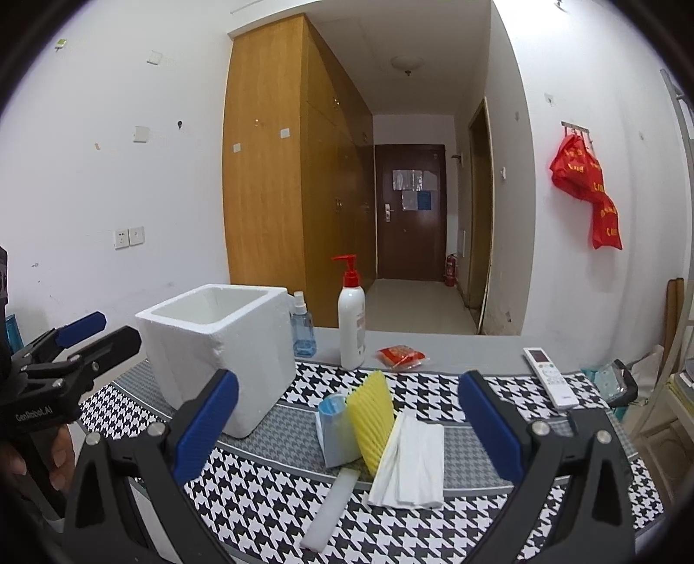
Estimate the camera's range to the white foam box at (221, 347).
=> About 26.1 centimetres
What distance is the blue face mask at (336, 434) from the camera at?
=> About 23.8 centimetres
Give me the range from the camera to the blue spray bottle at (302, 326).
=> About 50.2 centimetres
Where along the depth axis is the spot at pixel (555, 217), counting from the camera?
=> About 99.5 centimetres
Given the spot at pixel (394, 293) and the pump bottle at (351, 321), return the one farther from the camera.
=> The spot at pixel (394, 293)
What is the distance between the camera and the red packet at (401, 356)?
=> About 45.8 centimetres
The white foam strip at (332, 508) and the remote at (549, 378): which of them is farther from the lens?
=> The remote
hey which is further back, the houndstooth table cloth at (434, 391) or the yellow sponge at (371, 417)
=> The houndstooth table cloth
